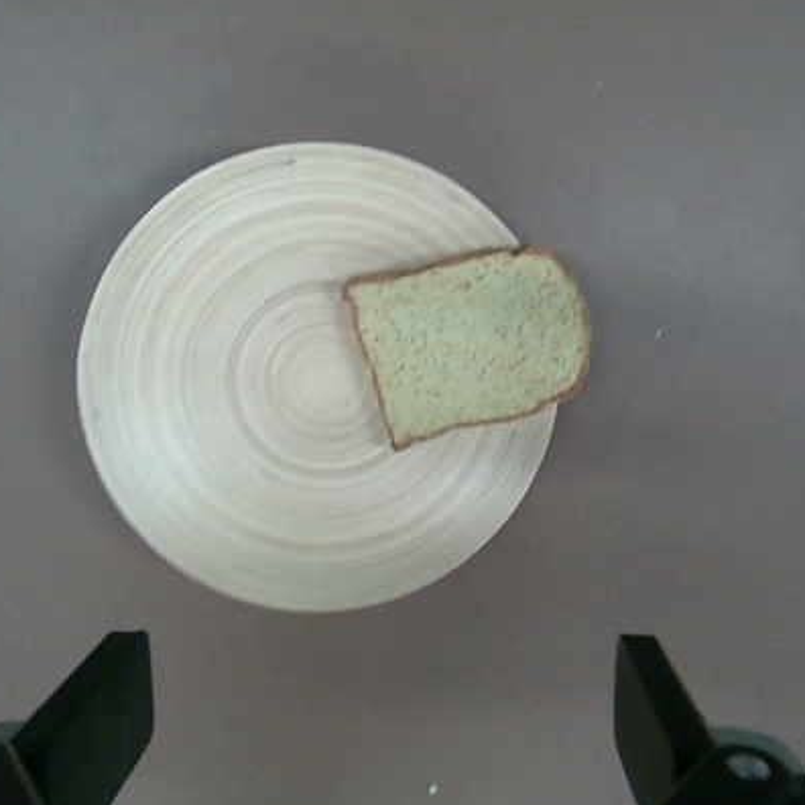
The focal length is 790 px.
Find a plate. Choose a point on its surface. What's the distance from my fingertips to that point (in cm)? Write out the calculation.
Where the fingertips would meet: at (383, 680), depth ≈ 16.4 cm
Plate: at (234, 429), depth ≈ 52.0 cm
Ahead = object depth - fingertip depth = 52.0 - 16.4 = 35.6 cm
Right of the fingertips ≈ -12.1 cm
Down from the fingertips ≈ -3.1 cm
Total distance = sqrt(ahead^2 + right^2 + down^2) = sqrt(35.6^2 + (-12.1)^2 + (-3.1)^2) = 37.7 cm
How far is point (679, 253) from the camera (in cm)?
57.0
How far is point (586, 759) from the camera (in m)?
0.64
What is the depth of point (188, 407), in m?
0.51
